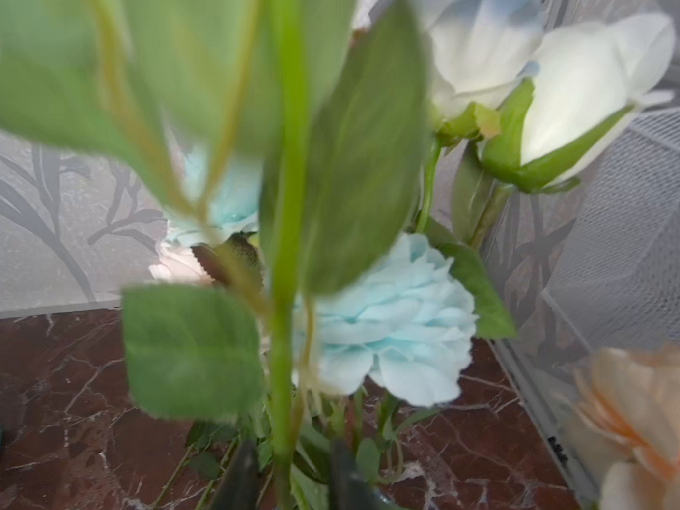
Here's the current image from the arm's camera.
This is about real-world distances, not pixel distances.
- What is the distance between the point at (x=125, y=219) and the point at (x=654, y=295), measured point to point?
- Roughly 75.1 cm
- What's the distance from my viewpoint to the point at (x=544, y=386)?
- Roughly 57.4 cm
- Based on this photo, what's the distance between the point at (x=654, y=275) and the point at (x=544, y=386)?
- Roughly 23.9 cm
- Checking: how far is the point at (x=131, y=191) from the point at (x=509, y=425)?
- Roughly 67.7 cm
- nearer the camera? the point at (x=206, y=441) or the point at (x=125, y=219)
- The point at (x=206, y=441)
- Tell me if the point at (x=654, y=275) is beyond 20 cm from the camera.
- Yes
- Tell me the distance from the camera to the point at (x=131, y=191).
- Roughly 53.5 cm
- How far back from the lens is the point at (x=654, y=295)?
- Roughly 41.2 cm
